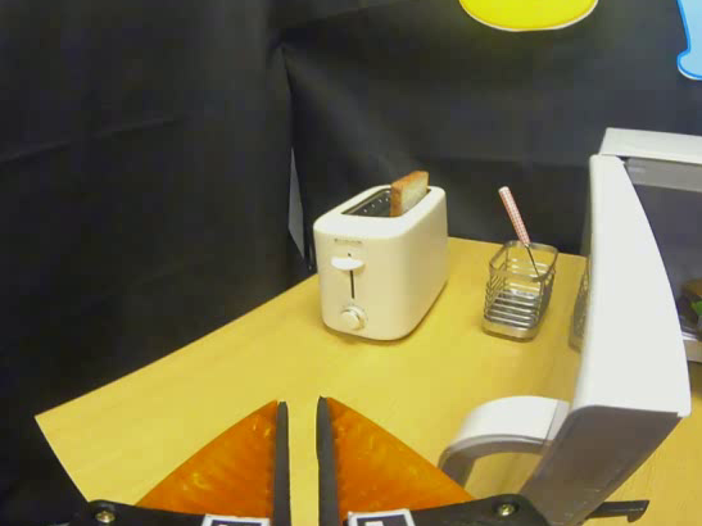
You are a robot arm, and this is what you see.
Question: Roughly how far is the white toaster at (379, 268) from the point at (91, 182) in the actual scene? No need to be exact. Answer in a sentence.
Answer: The vector from the white toaster at (379, 268) to the point at (91, 182) has a length of 573 mm.

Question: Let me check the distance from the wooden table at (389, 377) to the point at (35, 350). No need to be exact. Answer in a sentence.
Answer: Taking depth into account, the wooden table at (389, 377) and the point at (35, 350) are 676 mm apart.

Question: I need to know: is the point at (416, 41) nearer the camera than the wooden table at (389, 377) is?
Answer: no

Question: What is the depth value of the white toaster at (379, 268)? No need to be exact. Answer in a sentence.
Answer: The estimated depth of the white toaster at (379, 268) from the camera is 458 mm.

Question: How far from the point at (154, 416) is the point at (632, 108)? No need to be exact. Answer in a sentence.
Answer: A string stretched from the point at (632, 108) to the point at (154, 416) would measure 828 mm.

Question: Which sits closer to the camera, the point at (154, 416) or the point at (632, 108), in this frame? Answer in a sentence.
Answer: Looking at the point at (154, 416) and the point at (632, 108), what sits nearer the lens is the point at (154, 416).

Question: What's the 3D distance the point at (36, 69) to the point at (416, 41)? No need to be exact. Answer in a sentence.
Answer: The distance separating the point at (36, 69) and the point at (416, 41) is roughly 721 mm.

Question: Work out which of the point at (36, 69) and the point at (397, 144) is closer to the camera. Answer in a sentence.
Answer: Of the point at (36, 69) and the point at (397, 144), the camera is closer to the point at (36, 69).

